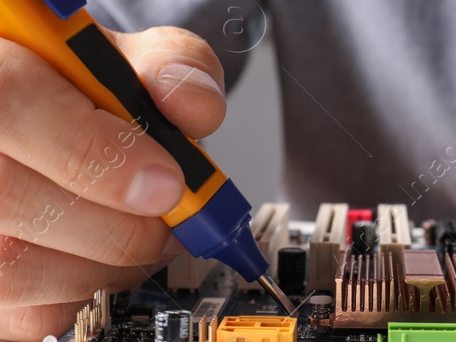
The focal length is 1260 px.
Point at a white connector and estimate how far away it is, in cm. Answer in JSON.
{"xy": [326, 245], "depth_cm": 32.8}
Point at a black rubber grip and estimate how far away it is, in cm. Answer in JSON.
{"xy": [139, 101], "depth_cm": 29.7}
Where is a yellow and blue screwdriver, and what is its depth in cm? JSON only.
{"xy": [57, 31], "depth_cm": 28.4}
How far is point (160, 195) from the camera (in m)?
0.292
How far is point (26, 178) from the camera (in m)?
0.303
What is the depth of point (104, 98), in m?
0.295
